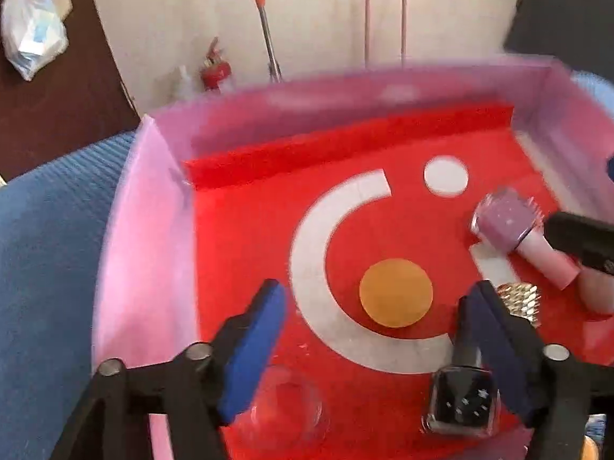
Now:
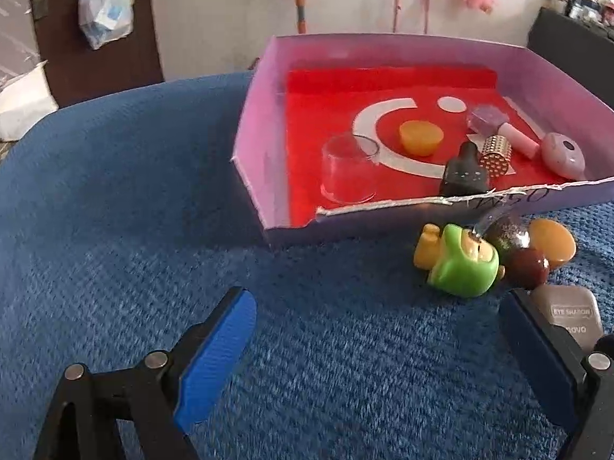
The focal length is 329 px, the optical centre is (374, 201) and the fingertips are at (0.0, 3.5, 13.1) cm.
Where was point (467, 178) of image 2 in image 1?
[466, 413]
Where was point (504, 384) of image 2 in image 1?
out of view
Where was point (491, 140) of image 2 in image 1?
[509, 291]
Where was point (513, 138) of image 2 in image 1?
[540, 262]
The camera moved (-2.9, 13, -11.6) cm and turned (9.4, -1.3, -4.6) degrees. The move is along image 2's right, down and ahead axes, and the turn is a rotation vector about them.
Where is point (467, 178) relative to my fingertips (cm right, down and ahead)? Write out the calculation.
Same point in image 1: (466, 413)
Lens distortion: too large to triangulate
Depth by eye: about 21.8 cm
Right of the camera: about 6.3 cm
Down from the camera: about -1.6 cm
Offset = (right, down, depth) - fingertips = (6.3, -1.6, 21.8) - (0.0, 3.5, 13.1) = (6.3, -5.1, 8.7) cm
Between the fingers? no
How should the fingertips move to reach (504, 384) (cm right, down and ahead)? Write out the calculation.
Same point in image 1: out of view, so can't triangulate
Depth by eye: about 13.8 cm
Right of the camera: about 6.5 cm
Down from the camera: about 9.2 cm
Offset = (right, down, depth) - fingertips = (6.5, 9.2, 13.8) - (0.0, 3.5, 13.1) = (6.5, 5.7, 0.7) cm
Between the fingers? no
